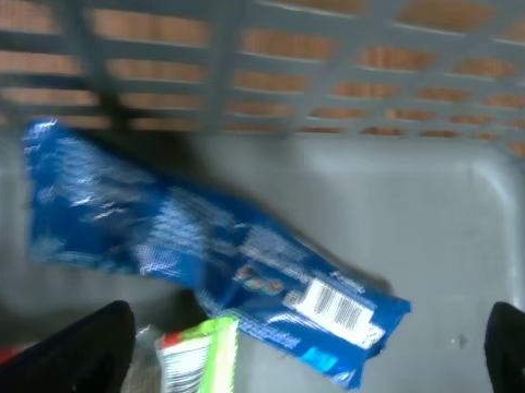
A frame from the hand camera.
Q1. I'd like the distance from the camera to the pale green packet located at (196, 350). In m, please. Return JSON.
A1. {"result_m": 0.150}

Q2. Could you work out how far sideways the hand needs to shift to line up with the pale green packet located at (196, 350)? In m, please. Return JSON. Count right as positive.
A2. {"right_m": -0.045}

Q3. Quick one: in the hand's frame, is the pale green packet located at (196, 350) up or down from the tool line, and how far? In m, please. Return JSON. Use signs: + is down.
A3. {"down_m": 0.052}

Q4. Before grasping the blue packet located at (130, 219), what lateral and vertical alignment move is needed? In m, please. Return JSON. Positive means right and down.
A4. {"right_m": -0.070, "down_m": -0.001}

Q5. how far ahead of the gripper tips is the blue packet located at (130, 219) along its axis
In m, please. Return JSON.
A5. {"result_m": 0.054}

